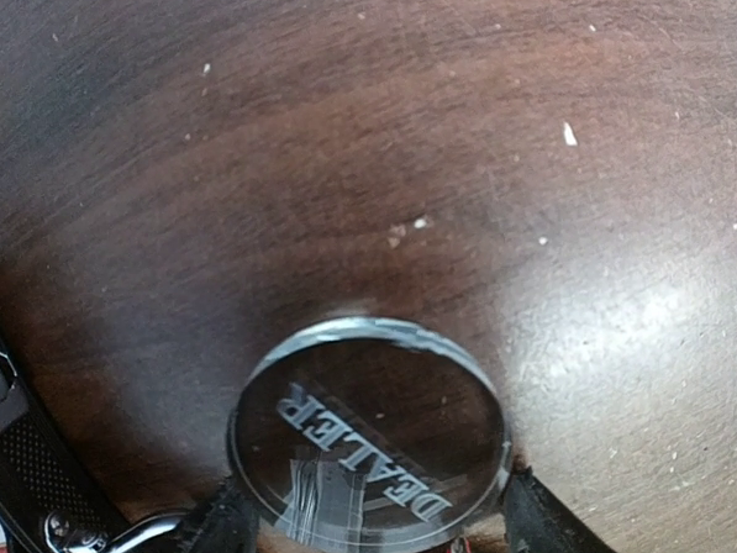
**Camera-to-spot at [501, 125] range?**
about 7.1 centimetres

**Using depth, how far is the spot at [682, 338] from the spot at [252, 363]?**
about 10.1 centimetres

**Please tell me the depth of the spot at [545, 470] as seen from the camera.**
about 8.9 centimetres

